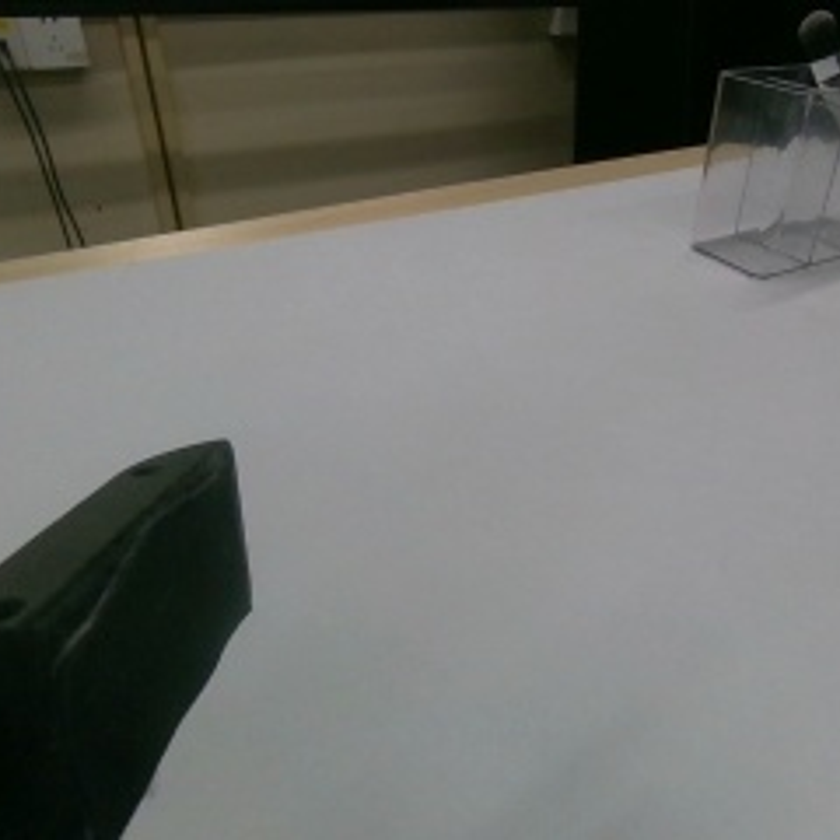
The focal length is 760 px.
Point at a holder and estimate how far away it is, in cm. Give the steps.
Pixel: (813, 148)
Opposite edges: (795, 268), (827, 89)
Span in the image = √((827 - 795)² + (268 - 89)²) = 182 px
Real span ≈ 9.7 cm
Depth = focal length × real span / span in the image = 760 × 9.7 / 182 = 40.5 cm
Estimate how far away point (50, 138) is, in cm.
124.2
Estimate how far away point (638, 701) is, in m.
0.20
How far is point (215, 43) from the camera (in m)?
1.34
